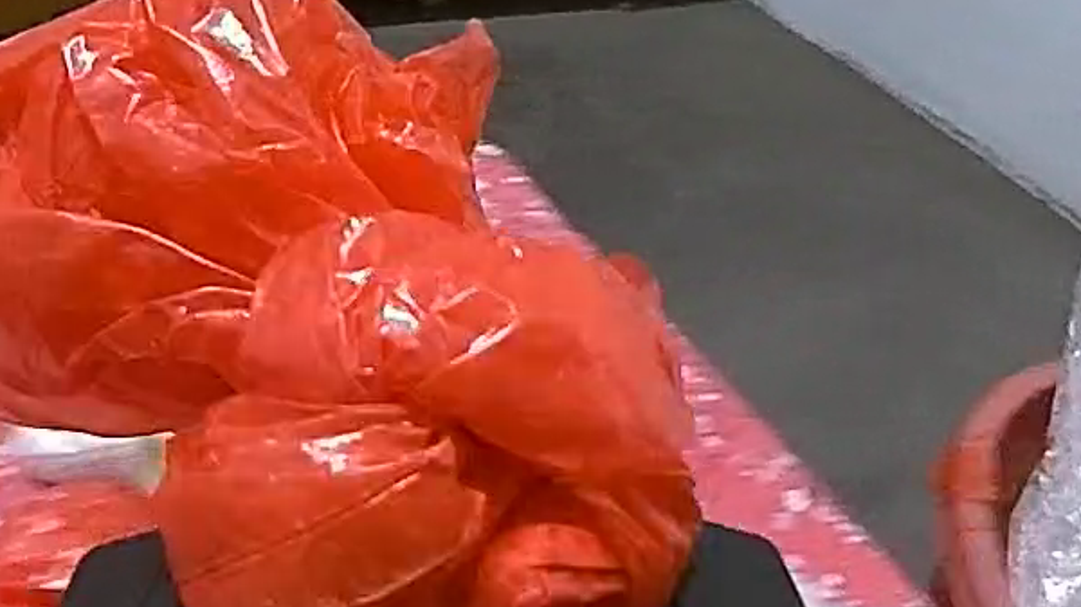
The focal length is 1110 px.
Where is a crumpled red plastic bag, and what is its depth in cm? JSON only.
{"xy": [330, 366], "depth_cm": 8.4}
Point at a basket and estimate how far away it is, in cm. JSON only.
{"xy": [997, 438], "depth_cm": 38.6}
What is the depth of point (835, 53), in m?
2.013
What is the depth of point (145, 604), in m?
0.084
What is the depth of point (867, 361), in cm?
123.3
